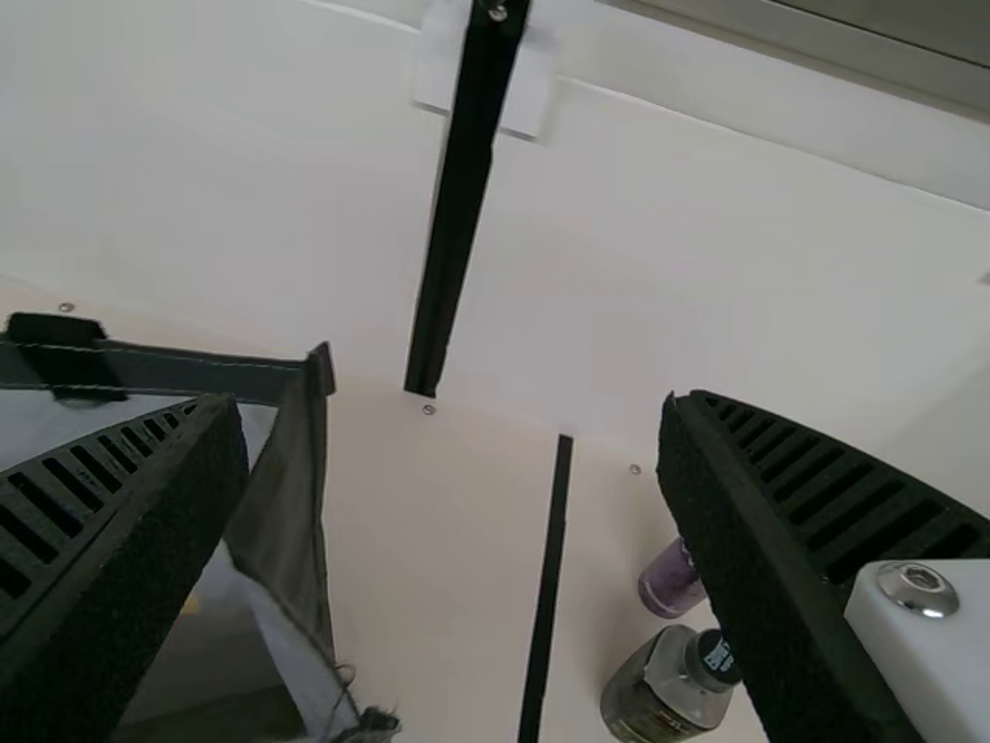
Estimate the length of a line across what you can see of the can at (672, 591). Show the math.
Real size: about 6.3 cm
Opposite edges: (656, 557), (684, 614)
Size in the image = sqrt((684 - 656)^2 + (614 - 557)^2) = 64 px
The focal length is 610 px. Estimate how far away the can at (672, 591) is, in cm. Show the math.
Distance = focal length * real size / size in the image = 610 * 6.3 / 64 = 60.0 cm
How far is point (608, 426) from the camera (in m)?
0.71
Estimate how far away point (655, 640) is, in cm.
48.0
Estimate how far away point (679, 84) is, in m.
0.58
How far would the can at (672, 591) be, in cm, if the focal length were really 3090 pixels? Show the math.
Distance = focal length * real size / size in the image = 3090 * 6.3 / 64 = 304.2 cm
